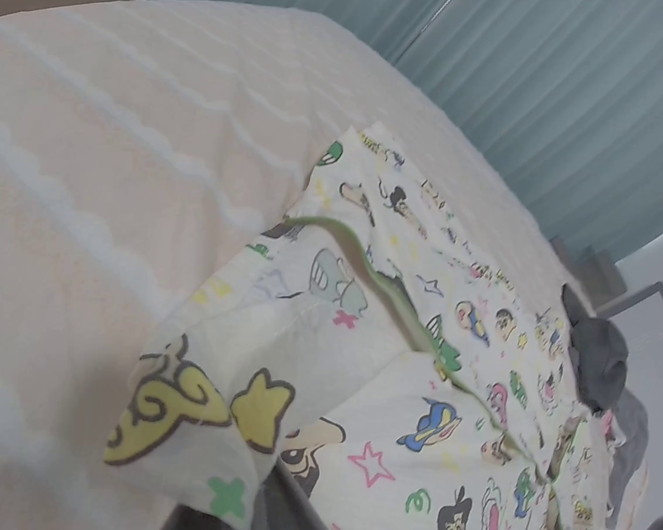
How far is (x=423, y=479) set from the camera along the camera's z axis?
15.7 centimetres

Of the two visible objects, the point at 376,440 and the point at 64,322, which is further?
the point at 376,440

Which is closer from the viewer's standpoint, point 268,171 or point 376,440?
point 376,440

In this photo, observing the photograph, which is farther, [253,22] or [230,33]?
[253,22]

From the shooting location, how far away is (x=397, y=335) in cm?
20.6

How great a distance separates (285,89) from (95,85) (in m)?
0.22

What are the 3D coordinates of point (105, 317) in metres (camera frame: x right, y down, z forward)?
(-0.088, 0.020, 0.097)

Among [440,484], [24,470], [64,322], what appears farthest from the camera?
[440,484]

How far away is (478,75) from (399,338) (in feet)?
4.90

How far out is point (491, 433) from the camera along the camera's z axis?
231 mm

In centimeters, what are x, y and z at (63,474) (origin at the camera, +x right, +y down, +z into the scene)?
(-8.3, 7.0, 6.1)

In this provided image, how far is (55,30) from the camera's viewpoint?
0.531 feet

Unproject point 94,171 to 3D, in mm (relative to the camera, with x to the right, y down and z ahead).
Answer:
(-121, -53, 126)

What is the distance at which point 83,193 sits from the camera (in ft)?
0.38

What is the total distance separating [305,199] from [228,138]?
0.07 metres

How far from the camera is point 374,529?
11.7 centimetres

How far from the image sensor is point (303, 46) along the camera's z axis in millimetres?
521

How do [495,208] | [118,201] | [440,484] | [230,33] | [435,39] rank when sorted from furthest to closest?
1. [435,39]
2. [495,208]
3. [230,33]
4. [440,484]
5. [118,201]

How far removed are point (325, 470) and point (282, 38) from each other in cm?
61.3

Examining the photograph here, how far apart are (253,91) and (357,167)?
0.14m

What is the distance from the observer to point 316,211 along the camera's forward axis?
0.694ft

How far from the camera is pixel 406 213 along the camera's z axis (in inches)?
12.77

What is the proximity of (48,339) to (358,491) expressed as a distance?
146 mm
